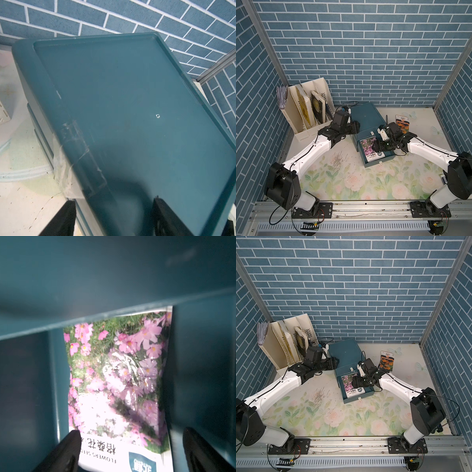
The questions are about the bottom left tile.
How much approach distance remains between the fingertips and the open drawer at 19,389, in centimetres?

3.3 cm

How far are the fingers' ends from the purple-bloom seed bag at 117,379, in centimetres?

3.9 cm

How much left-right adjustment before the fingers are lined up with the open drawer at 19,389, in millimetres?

100 mm to the left

